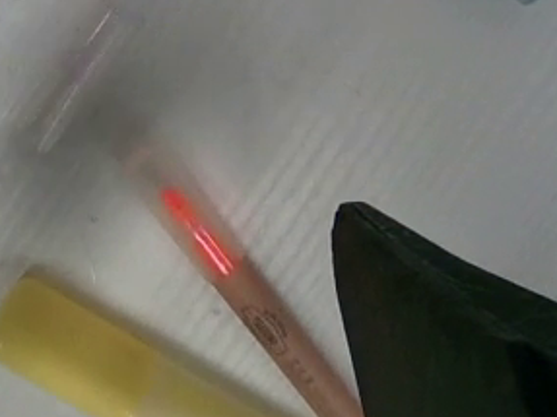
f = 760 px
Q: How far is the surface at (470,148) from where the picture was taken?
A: 20.5 cm
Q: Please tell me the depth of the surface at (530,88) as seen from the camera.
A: 20.2 cm
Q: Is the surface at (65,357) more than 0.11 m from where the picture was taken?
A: yes
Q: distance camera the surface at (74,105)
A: 18.0 cm
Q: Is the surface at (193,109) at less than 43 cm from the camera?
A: yes
